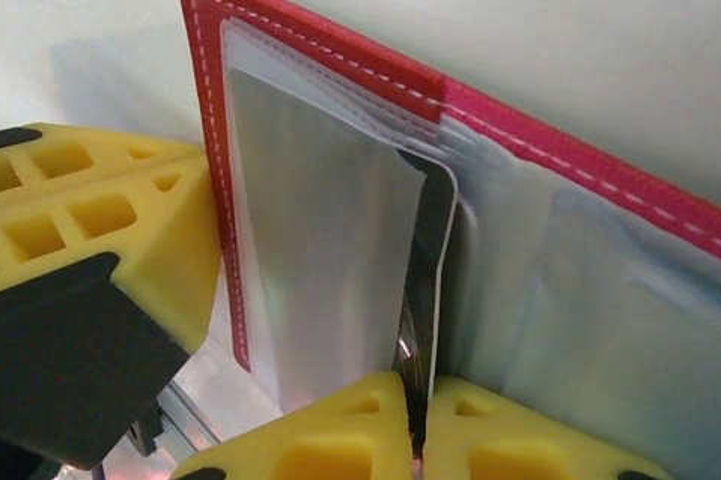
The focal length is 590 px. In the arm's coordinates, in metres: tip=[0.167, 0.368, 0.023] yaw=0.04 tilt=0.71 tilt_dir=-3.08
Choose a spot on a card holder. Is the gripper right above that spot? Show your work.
Card holder: pixel (628, 313)
Going straight down, the gripper lands at: (447, 380)
Gap right in the picture ≈ 0.026 m
Gap up in the picture ≈ 0.028 m
Picture right, in the arm's axes = (cos(yaw), sin(yaw)) = (cos(0.04), sin(0.04)) = (0.999, 0.040)
Picture up, in the arm's axes = (-sin(yaw), cos(yaw)) = (-0.040, 0.999)
Move = gap right × picture right + gap up × picture up = 0.026 × (0.999, 0.040) + 0.028 × (-0.040, 0.999) = (0.025, 0.029) m
Goal = tip + move = (0.167, 0.368) + (0.025, 0.029) = (0.192, 0.397) m
Length of the move = √(0.025² + 0.029²) = 0.038 m
Lined up (within 0.02 m)? 0.038 ≥ 0.02, so no
